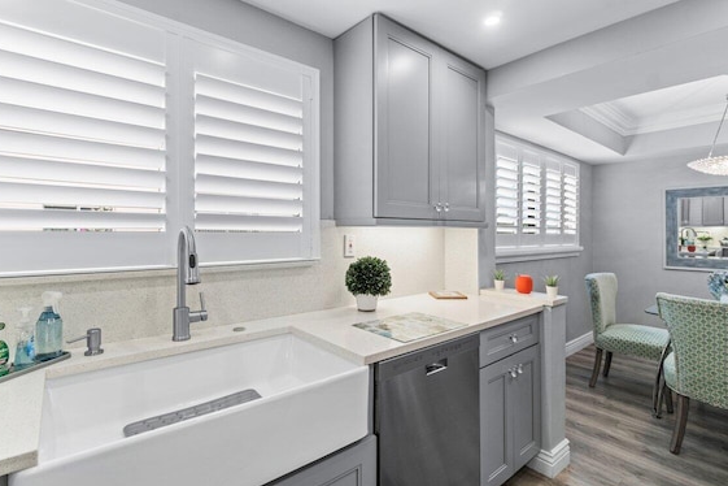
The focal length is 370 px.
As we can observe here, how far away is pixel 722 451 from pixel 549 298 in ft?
4.86

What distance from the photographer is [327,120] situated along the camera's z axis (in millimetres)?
2000

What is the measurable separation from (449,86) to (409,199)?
0.77m

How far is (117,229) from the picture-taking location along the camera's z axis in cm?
136

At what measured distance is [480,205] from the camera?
2404 mm

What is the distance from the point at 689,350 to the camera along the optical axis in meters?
2.32

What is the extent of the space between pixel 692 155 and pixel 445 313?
401 centimetres

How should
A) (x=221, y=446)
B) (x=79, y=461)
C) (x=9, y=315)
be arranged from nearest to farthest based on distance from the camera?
(x=79, y=461)
(x=221, y=446)
(x=9, y=315)

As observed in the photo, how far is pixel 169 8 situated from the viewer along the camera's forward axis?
4.86ft

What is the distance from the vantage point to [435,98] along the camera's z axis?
2076 millimetres

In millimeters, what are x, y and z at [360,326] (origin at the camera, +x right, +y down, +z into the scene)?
(-20, 384, 1706)

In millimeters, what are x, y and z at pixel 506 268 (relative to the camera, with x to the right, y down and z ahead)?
(1254, 220, 3289)

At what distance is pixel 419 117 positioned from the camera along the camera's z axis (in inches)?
78.4

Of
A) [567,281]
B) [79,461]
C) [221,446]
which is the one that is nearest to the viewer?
[79,461]

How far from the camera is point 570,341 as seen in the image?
4193mm

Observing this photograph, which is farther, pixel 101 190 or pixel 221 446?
pixel 101 190

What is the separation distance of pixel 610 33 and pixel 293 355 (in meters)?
2.25

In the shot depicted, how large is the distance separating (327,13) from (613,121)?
135 inches

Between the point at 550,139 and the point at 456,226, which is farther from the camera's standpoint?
the point at 550,139

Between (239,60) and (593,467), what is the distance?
115 inches

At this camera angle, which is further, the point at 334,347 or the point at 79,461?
the point at 334,347

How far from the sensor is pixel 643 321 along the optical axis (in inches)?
177

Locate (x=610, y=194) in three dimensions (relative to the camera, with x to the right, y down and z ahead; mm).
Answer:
(3081, -613, 4688)
